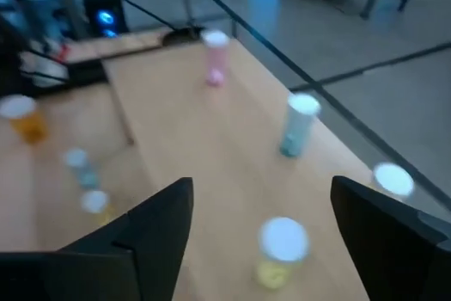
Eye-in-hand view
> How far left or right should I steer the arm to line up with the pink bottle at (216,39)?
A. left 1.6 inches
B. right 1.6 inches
A.
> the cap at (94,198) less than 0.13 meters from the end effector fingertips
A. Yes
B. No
B.
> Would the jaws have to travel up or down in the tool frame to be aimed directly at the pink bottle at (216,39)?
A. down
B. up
B.
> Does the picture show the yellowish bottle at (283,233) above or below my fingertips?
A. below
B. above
A.
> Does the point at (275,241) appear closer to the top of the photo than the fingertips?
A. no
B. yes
A.
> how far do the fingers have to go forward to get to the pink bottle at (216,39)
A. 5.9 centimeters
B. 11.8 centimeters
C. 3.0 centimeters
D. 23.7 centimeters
D.
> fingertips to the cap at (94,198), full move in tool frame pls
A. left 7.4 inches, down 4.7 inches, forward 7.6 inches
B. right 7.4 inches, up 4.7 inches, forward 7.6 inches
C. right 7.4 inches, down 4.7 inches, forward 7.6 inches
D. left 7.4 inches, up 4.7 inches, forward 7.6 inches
A.
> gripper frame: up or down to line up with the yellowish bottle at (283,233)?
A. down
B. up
A.
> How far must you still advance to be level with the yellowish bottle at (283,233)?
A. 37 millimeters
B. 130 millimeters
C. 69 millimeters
A.
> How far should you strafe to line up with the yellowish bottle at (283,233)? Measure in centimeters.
right 1.3 centimeters
